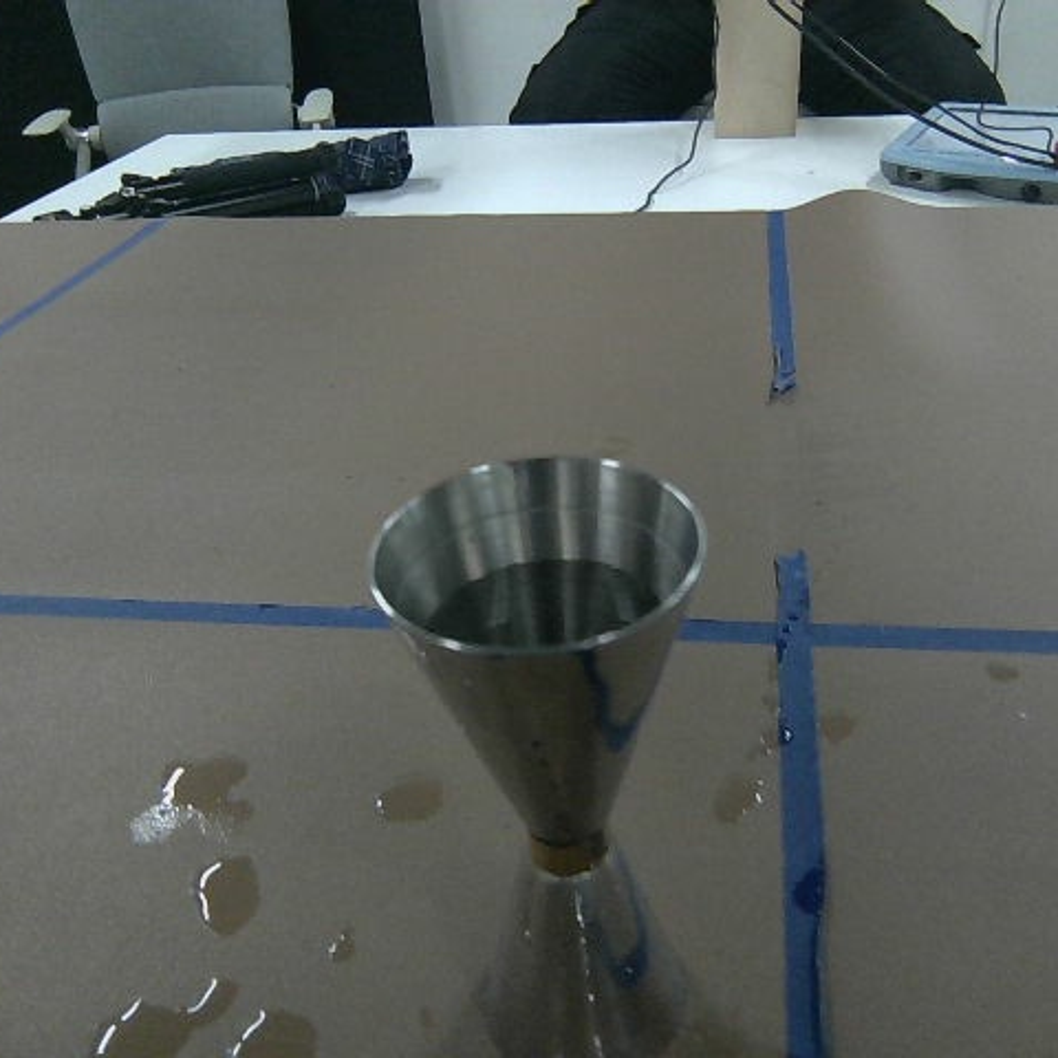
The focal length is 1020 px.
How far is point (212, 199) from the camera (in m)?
0.940
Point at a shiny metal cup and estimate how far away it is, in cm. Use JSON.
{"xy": [536, 578], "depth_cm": 16.7}
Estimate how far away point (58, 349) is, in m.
0.510
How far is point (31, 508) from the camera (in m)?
0.387
